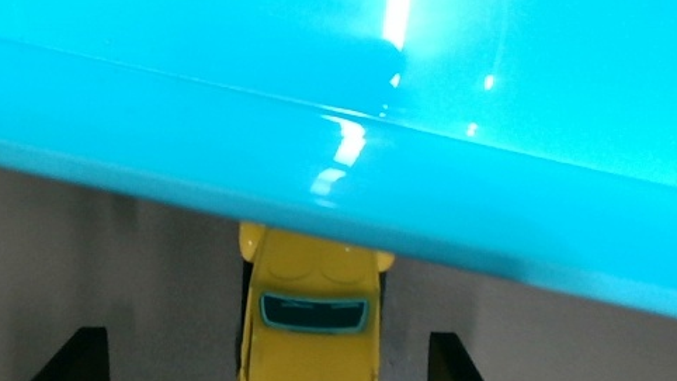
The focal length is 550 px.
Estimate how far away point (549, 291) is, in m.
0.185
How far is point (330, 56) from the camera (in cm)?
16.9
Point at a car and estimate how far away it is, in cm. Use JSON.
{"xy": [313, 290], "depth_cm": 15.4}
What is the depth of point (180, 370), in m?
0.192
